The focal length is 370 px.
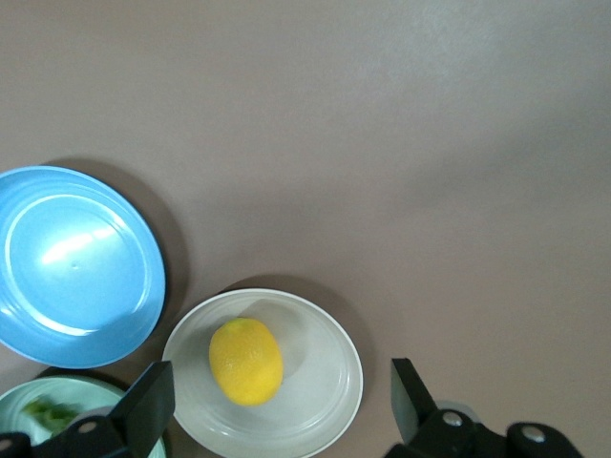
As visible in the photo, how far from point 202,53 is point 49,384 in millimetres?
361

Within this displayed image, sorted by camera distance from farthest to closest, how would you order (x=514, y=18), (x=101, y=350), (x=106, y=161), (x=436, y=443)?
(x=101, y=350) → (x=106, y=161) → (x=514, y=18) → (x=436, y=443)

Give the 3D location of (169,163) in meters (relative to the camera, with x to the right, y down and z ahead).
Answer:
(-0.128, -0.062, 0.339)

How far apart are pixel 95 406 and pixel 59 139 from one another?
0.904 feet

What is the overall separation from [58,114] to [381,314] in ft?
1.167

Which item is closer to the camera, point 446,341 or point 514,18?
point 514,18

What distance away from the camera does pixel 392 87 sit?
315mm

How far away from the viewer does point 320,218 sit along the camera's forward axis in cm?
34.5

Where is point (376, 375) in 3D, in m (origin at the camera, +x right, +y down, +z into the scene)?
(0.071, 0.150, 0.381)

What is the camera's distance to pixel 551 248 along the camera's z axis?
34.2 cm

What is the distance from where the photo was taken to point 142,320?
1.179 ft

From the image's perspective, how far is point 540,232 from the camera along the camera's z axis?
0.339 metres

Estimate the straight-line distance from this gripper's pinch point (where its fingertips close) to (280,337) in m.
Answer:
0.208

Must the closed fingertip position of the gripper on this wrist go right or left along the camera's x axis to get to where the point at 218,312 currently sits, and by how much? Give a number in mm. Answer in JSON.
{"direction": "left", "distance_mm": 76}

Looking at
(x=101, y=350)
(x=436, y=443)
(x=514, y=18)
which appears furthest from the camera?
(x=101, y=350)

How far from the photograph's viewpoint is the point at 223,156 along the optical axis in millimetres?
336

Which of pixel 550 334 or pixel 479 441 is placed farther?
pixel 550 334

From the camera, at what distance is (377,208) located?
34.1cm

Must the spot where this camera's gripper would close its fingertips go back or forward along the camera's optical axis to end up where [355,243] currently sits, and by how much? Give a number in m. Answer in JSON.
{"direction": "forward", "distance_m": 0.186}

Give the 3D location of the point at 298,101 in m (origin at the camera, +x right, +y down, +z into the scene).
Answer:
(-0.008, -0.112, 0.321)

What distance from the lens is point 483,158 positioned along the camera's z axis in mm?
326

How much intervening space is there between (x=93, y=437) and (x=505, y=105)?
1.159 feet

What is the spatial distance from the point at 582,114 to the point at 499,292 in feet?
0.565

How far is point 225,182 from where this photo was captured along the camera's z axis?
34.1 centimetres

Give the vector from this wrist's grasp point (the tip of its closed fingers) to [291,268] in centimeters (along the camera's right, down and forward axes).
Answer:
(-0.5, -2.3, 19.4)

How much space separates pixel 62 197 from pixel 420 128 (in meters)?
0.328

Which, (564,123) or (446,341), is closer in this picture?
(564,123)
